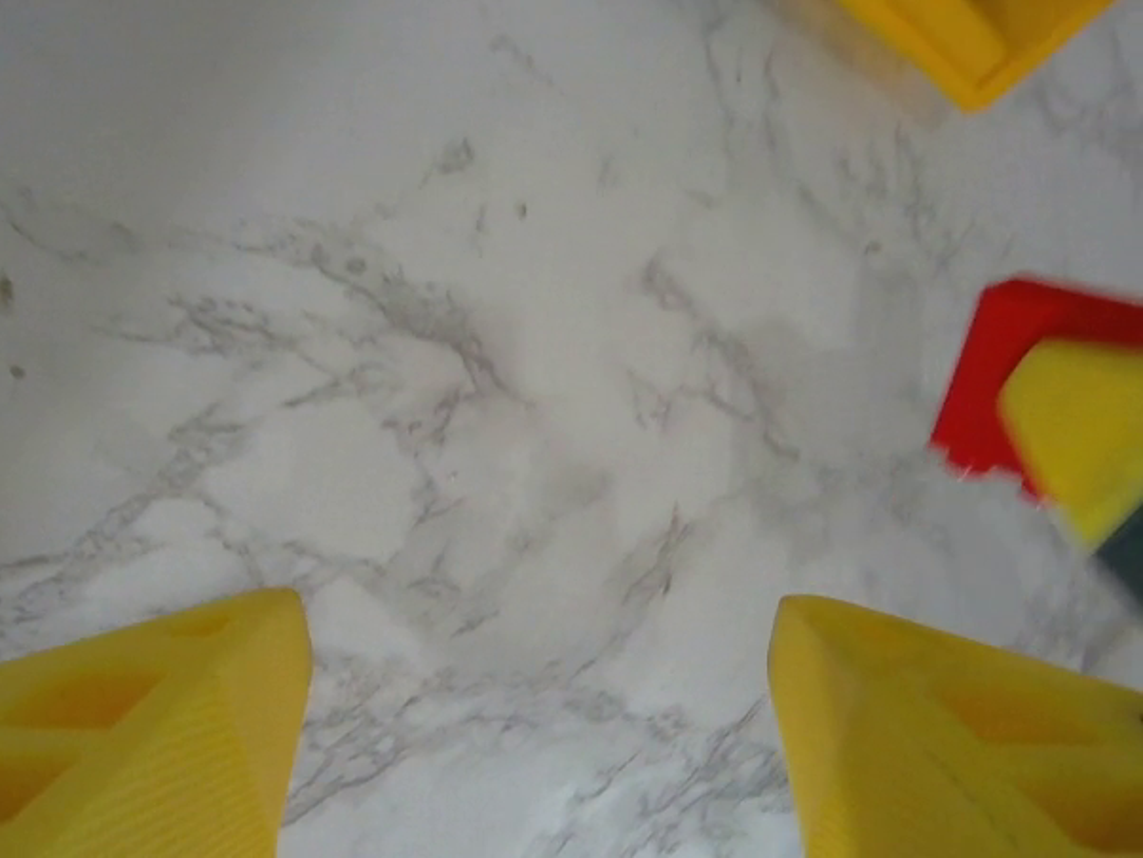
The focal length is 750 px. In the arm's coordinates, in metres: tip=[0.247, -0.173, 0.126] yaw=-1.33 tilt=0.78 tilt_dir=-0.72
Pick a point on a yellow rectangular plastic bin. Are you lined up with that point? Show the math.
Yellow rectangular plastic bin: at (954, 16)
Going straight down, the gripper lands at: (251, 476)
Gap right in the image ≈ 0.259 m
Gap up in the image ≈ 0.160 m
Image right, in the arm's axes = (cos(yaw), sin(yaw)) = (cos(-1.33), sin(-1.33)) = (0.238, -0.971)
Image up, in the arm's axes = (-sin(yaw), cos(yaw)) = (0.971, 0.238)
Move = gap right × image right + gap up × image up = 0.259 × (0.238, -0.971) + 0.160 × (0.971, 0.238) = (0.217, -0.213) m
Target = tip + move = (0.247, -0.173) + (0.217, -0.213) = (0.464, -0.386) m
Distance to move = √(0.217² + (-0.213)²) = 0.304 m
Lined up (within 0.02 m)? 0.304 ≥ 0.02, so no
